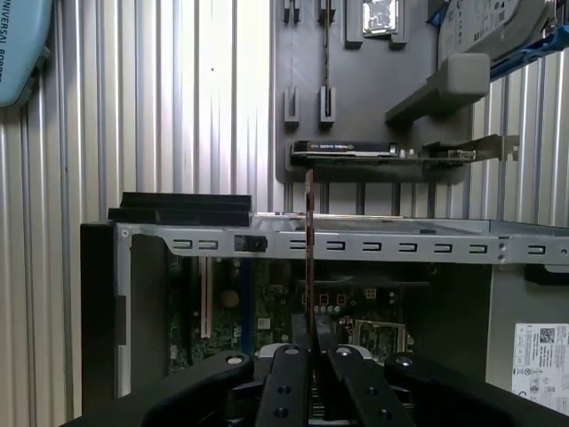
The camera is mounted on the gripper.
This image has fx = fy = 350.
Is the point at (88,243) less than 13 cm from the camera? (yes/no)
No
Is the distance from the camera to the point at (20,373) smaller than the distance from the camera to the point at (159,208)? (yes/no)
No
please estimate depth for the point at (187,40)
About 36.1 cm
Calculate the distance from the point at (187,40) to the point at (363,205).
About 25.2 cm
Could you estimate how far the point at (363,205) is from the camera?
About 37.9 cm
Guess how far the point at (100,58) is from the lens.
About 35.9 cm
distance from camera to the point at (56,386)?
About 37.8 cm
